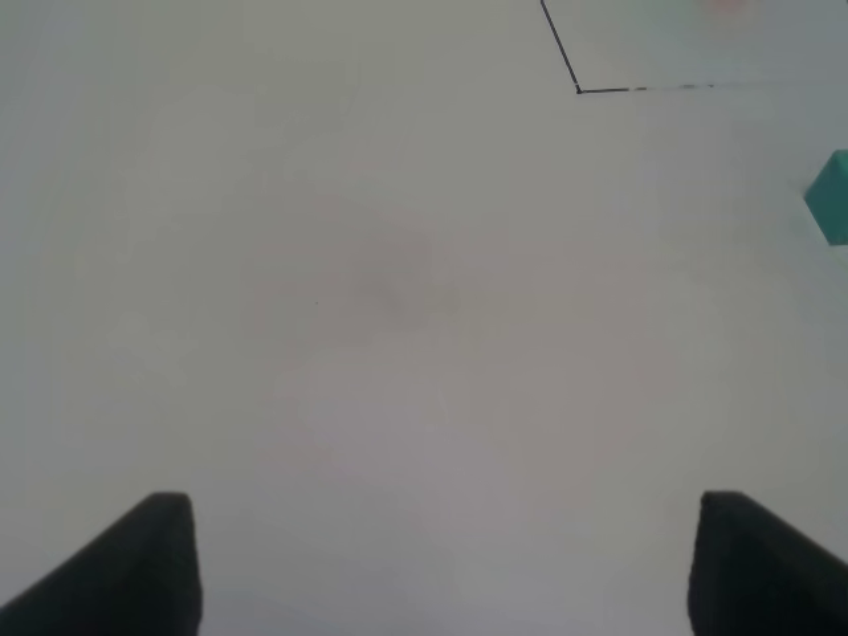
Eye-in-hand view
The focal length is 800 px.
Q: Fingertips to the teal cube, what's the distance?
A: From the end effector fingertips to the teal cube it is 0.423 m.
